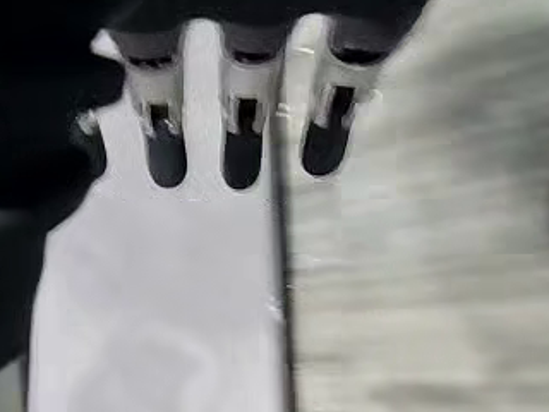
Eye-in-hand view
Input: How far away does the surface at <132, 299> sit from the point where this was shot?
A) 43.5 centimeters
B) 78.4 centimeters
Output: A
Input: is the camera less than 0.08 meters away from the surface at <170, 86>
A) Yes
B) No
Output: B
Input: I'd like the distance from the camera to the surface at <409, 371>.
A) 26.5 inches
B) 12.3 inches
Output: A
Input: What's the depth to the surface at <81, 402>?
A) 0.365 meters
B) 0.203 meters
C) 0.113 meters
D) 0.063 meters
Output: A
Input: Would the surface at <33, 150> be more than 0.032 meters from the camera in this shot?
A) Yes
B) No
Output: A
